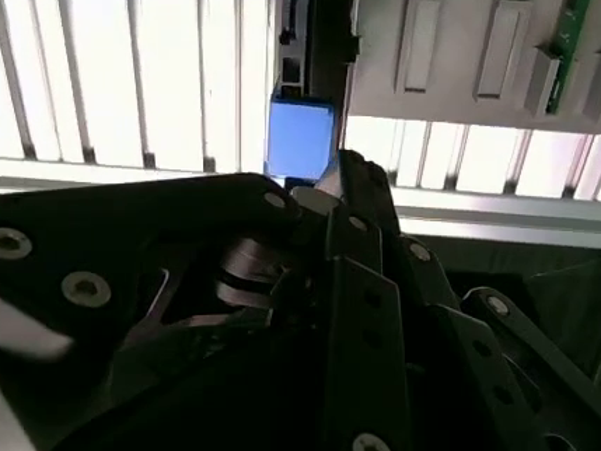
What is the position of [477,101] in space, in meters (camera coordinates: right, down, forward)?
(0.101, -0.071, 0.315)

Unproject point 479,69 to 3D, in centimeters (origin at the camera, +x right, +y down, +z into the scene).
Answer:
(10.2, -8.8, 31.1)

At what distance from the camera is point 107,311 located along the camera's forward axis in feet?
0.241

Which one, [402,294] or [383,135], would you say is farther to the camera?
[383,135]

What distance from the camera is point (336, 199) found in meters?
0.144

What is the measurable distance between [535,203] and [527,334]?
10.99 inches

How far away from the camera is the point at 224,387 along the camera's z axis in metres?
0.075

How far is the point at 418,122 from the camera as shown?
1.120ft

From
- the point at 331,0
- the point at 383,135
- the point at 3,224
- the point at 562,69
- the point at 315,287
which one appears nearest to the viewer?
the point at 3,224

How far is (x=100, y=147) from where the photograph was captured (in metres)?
0.364

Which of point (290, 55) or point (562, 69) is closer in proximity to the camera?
point (290, 55)

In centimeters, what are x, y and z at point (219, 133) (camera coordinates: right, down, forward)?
(-5.2, -5.8, 35.4)

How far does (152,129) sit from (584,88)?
26.3 cm

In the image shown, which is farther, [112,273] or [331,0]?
[331,0]

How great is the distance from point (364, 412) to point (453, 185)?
0.312m

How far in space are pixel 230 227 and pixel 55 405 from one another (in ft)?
0.142

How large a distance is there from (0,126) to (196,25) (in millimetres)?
149

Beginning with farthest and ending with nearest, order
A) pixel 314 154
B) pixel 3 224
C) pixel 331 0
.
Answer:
pixel 314 154, pixel 331 0, pixel 3 224

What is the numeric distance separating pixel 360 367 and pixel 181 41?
288 mm

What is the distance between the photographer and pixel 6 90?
0.346 m

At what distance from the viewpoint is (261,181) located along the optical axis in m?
0.121

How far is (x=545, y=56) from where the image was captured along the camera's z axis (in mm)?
294

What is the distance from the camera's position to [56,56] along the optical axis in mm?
333
